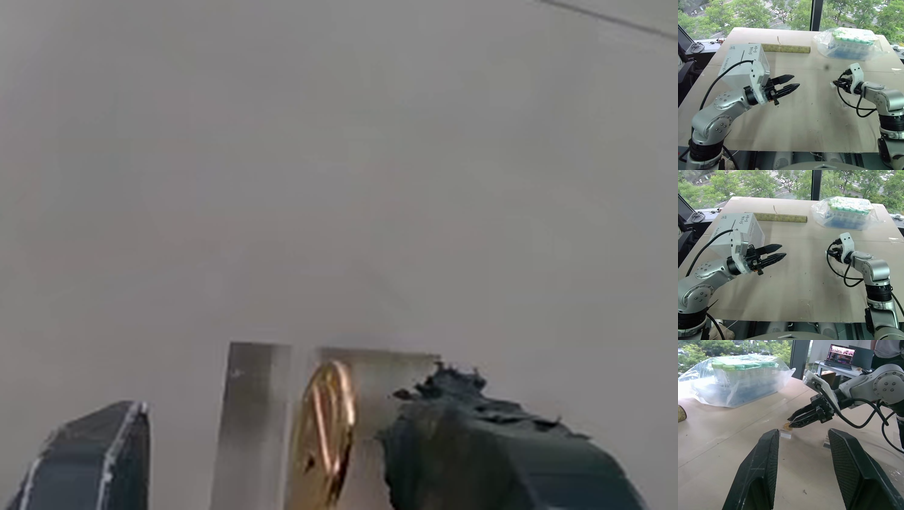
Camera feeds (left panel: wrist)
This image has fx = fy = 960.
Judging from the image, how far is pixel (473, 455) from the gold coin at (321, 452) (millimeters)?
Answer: 31 mm
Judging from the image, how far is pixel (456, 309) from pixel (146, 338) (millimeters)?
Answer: 47 mm
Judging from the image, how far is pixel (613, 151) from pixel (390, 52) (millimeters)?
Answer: 41 mm
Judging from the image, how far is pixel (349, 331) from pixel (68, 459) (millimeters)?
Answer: 74 mm
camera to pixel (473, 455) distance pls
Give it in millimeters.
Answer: 81 mm
